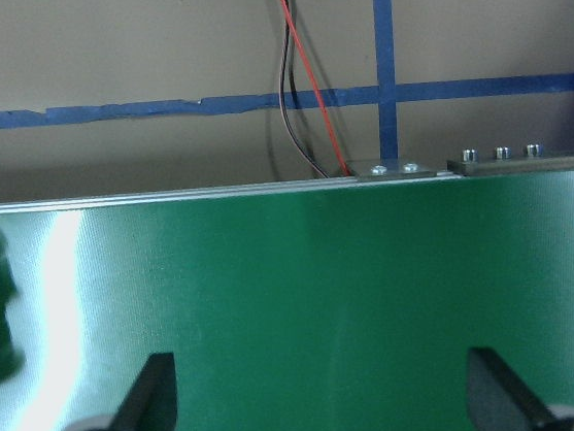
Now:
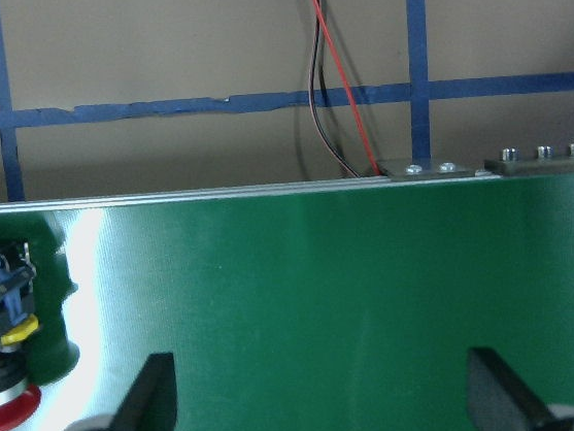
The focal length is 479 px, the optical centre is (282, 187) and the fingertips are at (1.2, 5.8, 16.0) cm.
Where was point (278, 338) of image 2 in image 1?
[255, 337]
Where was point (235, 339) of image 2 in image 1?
[212, 340]
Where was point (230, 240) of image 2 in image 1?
[204, 241]
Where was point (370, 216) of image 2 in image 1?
[338, 215]
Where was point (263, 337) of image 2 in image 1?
[239, 337]
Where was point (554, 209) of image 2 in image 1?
[513, 207]
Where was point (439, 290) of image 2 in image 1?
[409, 286]
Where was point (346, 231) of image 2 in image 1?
[315, 230]
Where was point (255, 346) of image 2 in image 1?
[231, 346]
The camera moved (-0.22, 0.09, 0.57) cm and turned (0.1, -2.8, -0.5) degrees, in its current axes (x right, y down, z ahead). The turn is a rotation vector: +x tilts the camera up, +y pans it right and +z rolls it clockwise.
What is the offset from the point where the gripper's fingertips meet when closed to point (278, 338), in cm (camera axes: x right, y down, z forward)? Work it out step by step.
In image 1: (255, 337)
Lens distortion: small
With the camera's turn undone = (255, 337) rotated by (-0.1, 2.8, 0.5) degrees = (277, 338)
Disparity in x = 277 - 278 = -1 px, too small to triangulate
Depth by eye: about 21.4 cm
Right of the camera = (x - centre x) * depth / focal length = (278 - 282) * 21.4 / 479 = -0.2 cm
Down from the camera = (y - centre y) * depth / focal length = (338 - 187) * 21.4 / 479 = 6.7 cm
Offset = (right, down, depth) - fingertips = (-0.2, 6.7, 21.4) - (1.2, 5.8, 16.0) = (-1.4, 0.9, 5.4) cm
Between the fingers? no
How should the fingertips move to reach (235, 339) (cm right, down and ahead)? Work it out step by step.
In image 1: (212, 340)
Lens distortion: small
With the camera's turn undone = (212, 340) rotated by (-0.1, 2.8, 0.5) degrees = (234, 339)
Disparity in x = 234 - 235 = -1 px, too small to triangulate
Depth by eye: about 21.5 cm
Right of the camera = (x - centre x) * depth / focal length = (235 - 282) * 21.5 / 479 = -2.1 cm
Down from the camera = (y - centre y) * depth / focal length = (339 - 187) * 21.5 / 479 = 6.8 cm
Offset = (right, down, depth) - fingertips = (-2.1, 6.8, 21.5) - (1.2, 5.8, 16.0) = (-3.3, 1.0, 5.5) cm
Between the fingers? no
